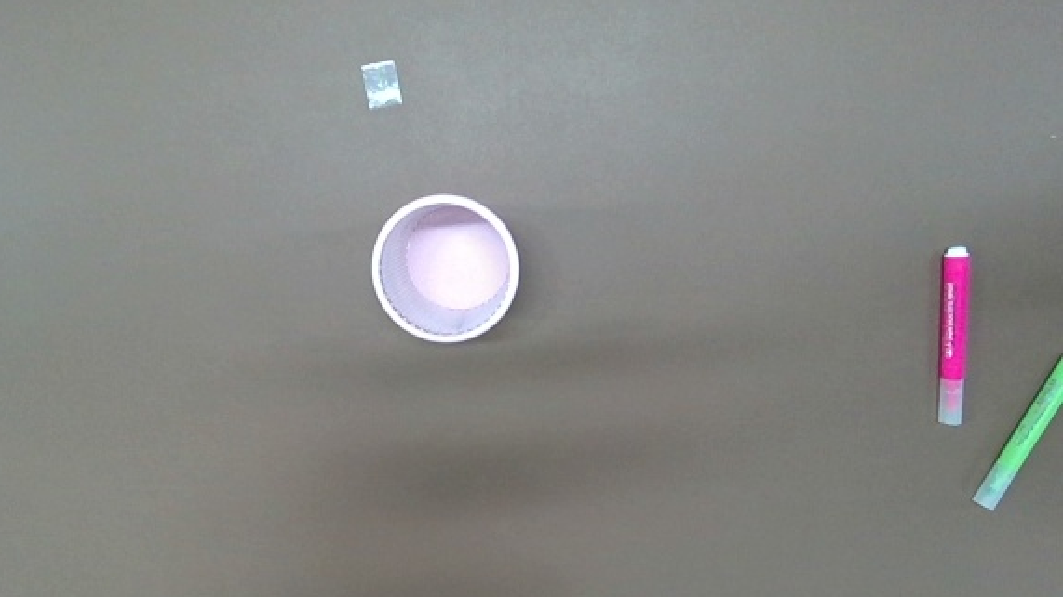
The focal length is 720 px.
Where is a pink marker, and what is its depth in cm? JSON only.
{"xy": [957, 265], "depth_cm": 51.0}
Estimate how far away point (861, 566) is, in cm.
57.6
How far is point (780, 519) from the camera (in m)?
0.57
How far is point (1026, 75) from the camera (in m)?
0.48
